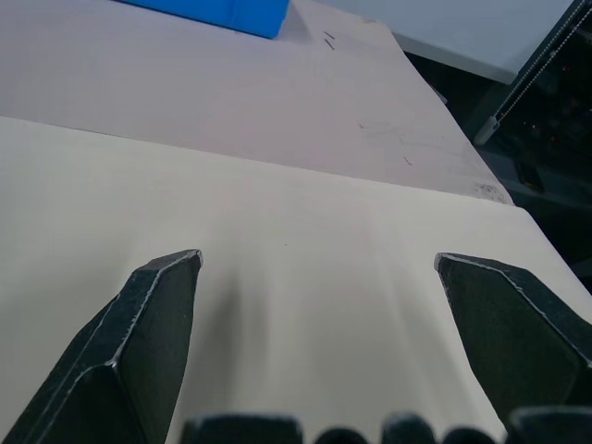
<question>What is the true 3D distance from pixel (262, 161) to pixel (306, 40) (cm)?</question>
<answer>That's roughly 23.2 cm.</answer>
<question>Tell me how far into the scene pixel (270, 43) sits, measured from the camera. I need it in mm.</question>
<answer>Pixel (270, 43) sits about 333 mm away.</answer>
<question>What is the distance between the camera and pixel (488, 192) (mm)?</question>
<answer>Estimated at 264 mm.</answer>
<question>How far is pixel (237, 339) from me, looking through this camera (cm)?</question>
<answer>About 11.8 cm.</answer>
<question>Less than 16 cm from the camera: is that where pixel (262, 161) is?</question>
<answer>No</answer>
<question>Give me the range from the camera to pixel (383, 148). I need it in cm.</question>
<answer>Maybe 26.2 cm.</answer>
